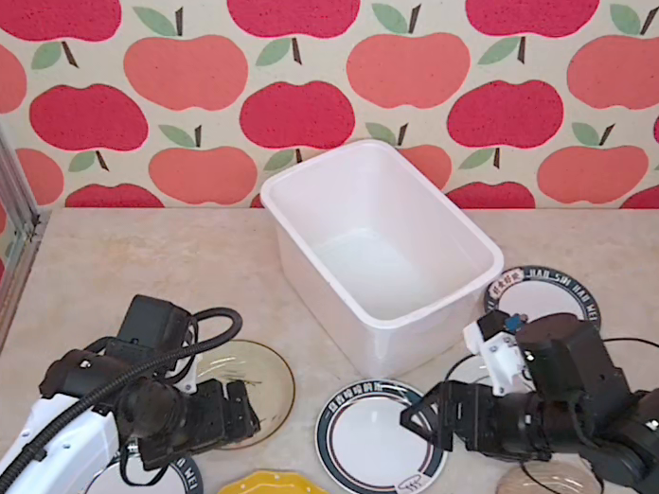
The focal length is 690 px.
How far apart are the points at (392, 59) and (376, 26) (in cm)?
5.6
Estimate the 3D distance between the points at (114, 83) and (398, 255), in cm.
52.5
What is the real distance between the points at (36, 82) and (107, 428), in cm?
72.6
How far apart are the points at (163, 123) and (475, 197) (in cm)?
56.0
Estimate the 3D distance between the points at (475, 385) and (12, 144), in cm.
88.5
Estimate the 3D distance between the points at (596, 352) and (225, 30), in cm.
71.0
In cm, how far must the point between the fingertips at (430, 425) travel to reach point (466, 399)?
9.6
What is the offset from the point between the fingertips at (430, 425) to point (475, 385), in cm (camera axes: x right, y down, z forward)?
2.9, -5.8, -9.4
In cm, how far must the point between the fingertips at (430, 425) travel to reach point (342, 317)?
19.6
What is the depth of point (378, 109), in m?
1.116
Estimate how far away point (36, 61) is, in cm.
103.8
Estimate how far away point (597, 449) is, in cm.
55.3
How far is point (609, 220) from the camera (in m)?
1.235
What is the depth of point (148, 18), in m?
0.995
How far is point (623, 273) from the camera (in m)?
1.154
